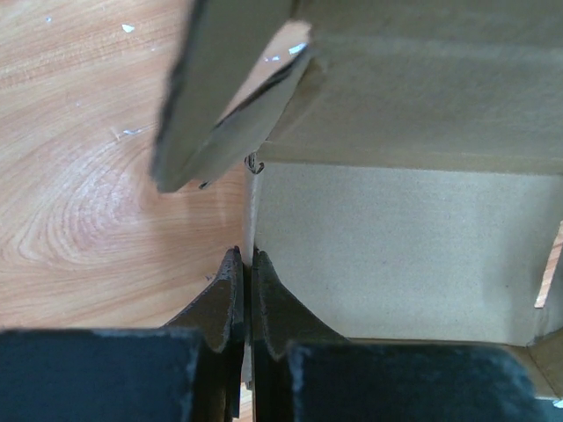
Prompt: How far into the scene is pixel x=68, y=163, counting from the camera?
Response: 14.8 cm.

Prompt: What's the spatial distance between pixel x=17, y=232 and pixel x=403, y=301?
Response: My estimate is 16.3 cm.

Prompt: Give me the range from the camera to pixel x=59, y=43.
Response: 13.8 cm from the camera.

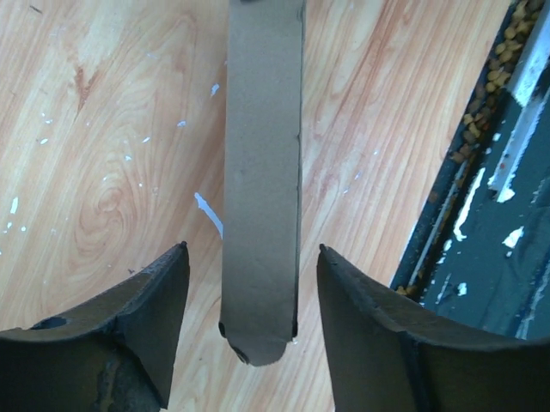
Prompt: How far into the scene is pixel x=468, y=283, counting from the camera?
Response: 22.7 cm.

Prompt: What's the spatial distance between pixel x=219, y=217 and pixel x=112, y=151?
Response: My estimate is 6.9 cm.

Prompt: Give me the range from the camera to pixel x=112, y=151.
Response: 19.8 cm from the camera.

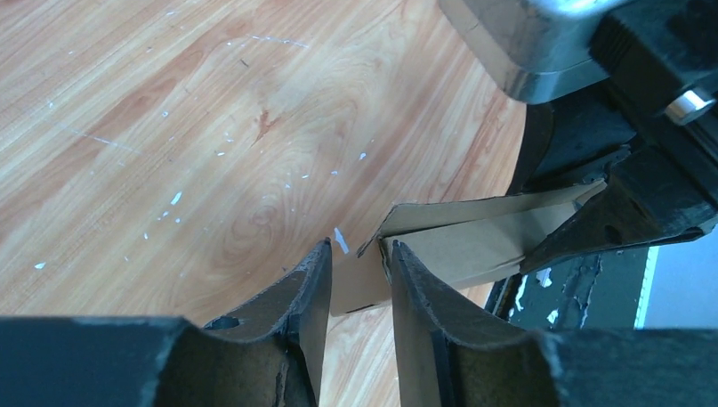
Prompt: How far into the scene is pixel x=375, y=251, counting from the camera?
Response: 16.7 cm.

Prompt: What's the spatial distance between pixel x=375, y=251 and pixel x=190, y=201?
Response: My estimate is 12.3 cm.

Prompt: Give me the range from the camera to pixel x=55, y=253.
Response: 19.5 cm from the camera.

